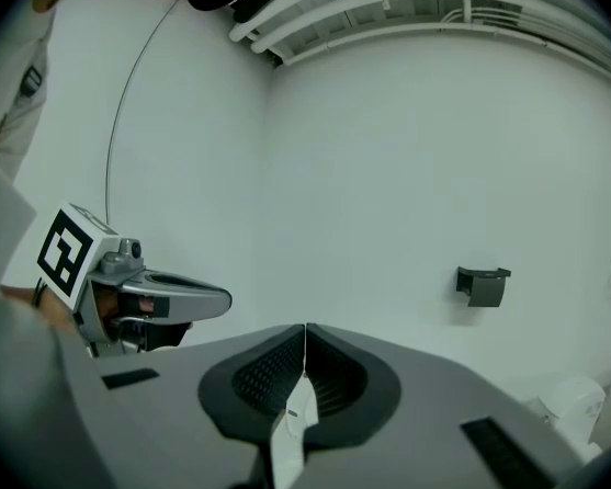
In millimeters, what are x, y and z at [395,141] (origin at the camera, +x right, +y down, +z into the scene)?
(392, -453, 604)

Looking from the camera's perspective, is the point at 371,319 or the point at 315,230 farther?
the point at 315,230

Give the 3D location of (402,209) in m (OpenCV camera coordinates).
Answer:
(0.389, -0.140, 0.603)

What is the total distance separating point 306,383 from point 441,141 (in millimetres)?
1073

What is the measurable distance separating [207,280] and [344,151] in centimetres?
90.8

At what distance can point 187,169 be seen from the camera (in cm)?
62.2

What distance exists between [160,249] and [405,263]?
0.98 m

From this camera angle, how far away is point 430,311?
0.54 meters

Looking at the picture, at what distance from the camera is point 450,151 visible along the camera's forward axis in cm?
48.8

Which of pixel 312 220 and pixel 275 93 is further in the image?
pixel 275 93

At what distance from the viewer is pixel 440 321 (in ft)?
1.68

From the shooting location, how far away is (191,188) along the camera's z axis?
650 millimetres

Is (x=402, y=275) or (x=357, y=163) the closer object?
(x=402, y=275)

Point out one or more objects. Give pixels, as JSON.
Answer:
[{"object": "dark bracket", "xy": [483, 284]}]

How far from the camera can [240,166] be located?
87.7cm

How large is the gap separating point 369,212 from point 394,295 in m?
0.37

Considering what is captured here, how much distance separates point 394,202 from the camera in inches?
24.35

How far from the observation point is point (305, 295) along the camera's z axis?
833mm
